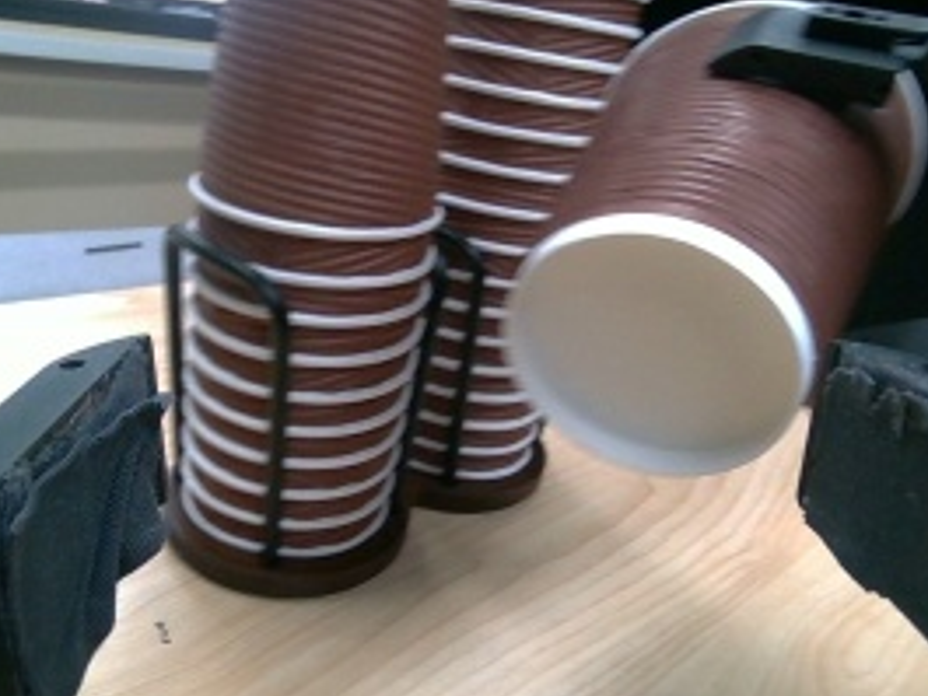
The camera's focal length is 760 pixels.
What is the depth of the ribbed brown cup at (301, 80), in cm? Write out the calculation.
True size ≈ 7.0 cm
Edges: (215, 75), (439, 88)
Apparent size = sqrt((439 - 215)^2 + (88 - 75)^2) = 224 px
Distance = focal length * true size / apparent size = 760 * 7.0 / 224 = 23.8 cm
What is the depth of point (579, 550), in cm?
34.4
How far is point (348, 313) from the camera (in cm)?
25.0
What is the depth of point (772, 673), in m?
0.292
